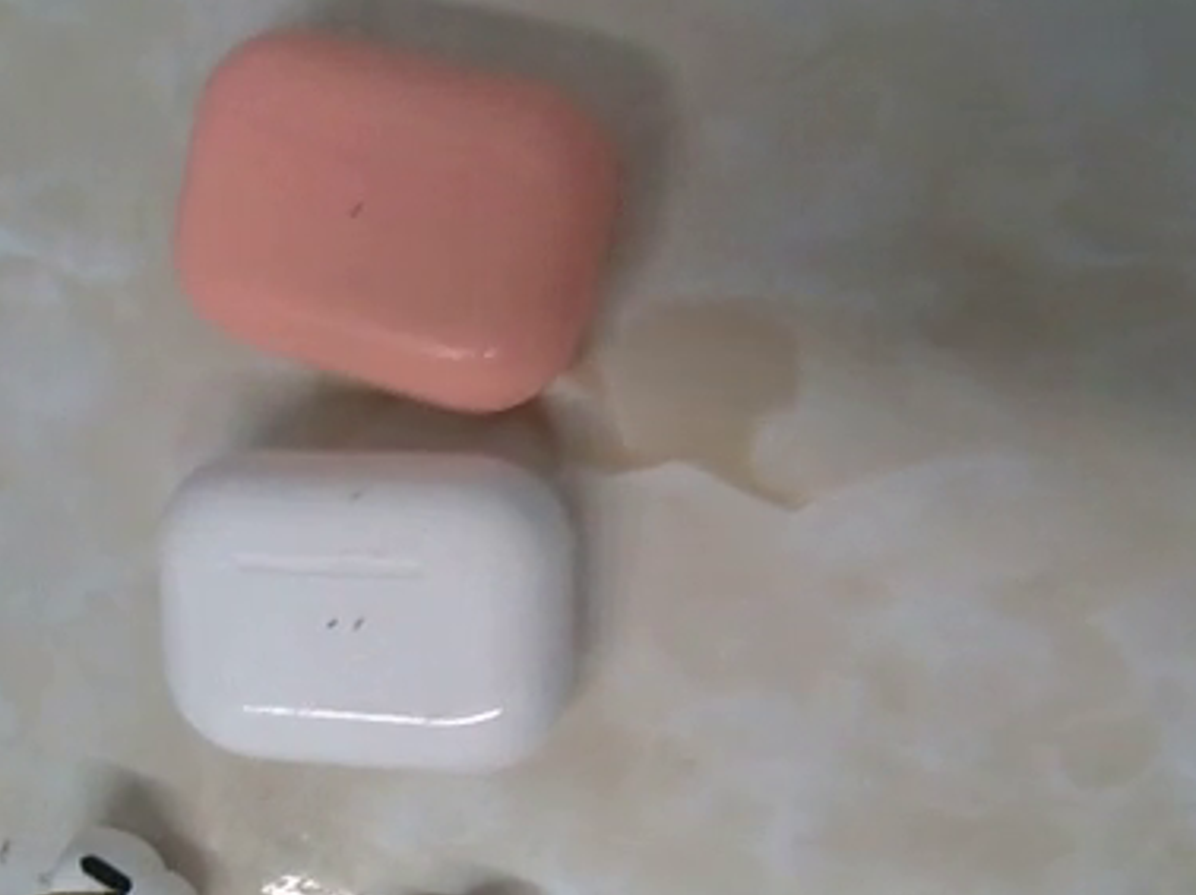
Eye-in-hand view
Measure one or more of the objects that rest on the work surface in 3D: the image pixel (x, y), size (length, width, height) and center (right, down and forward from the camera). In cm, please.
pink earbud case: [416, 226], [5.7, 4.3, 2.1], [-2.6, -3.0, 17.5] cm
white earbud case: [327, 608], [5.6, 4.3, 1.9], [-3.1, 2.3, 17.9] cm

